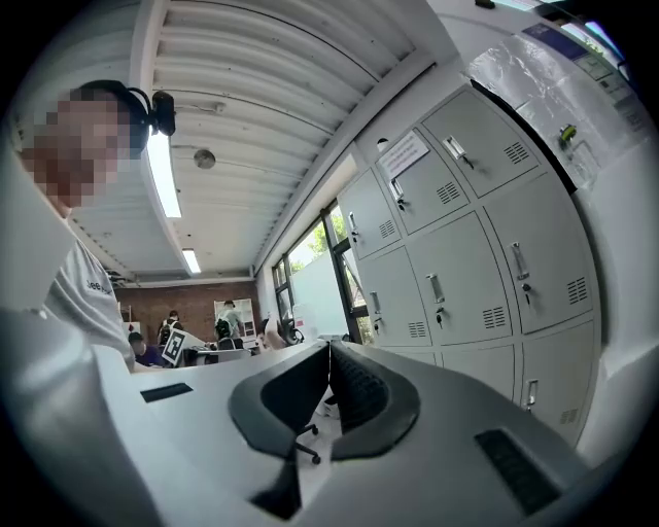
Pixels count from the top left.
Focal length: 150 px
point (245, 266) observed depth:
435.1 centimeters
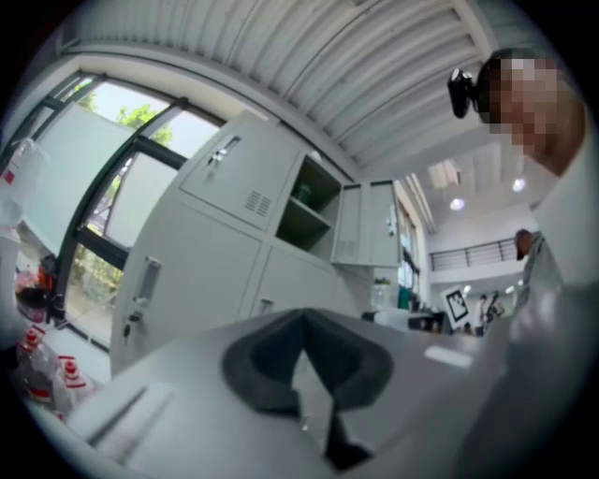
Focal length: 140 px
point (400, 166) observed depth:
122.1 centimeters
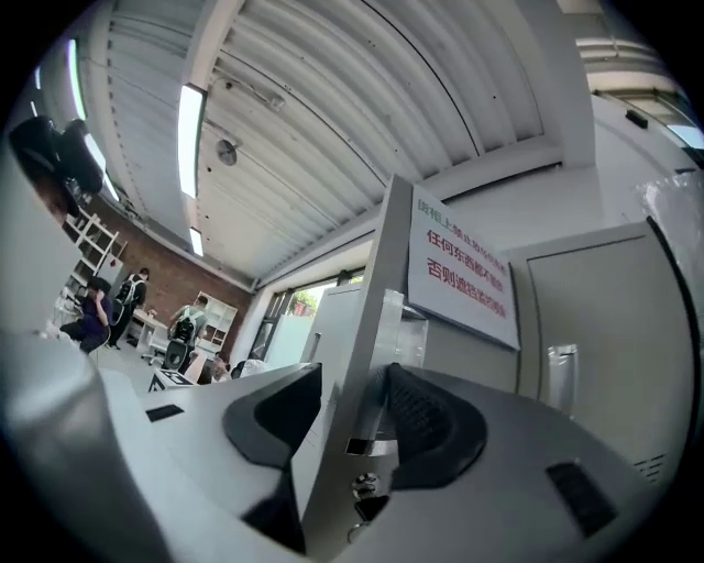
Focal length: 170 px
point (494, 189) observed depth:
76.5 centimeters
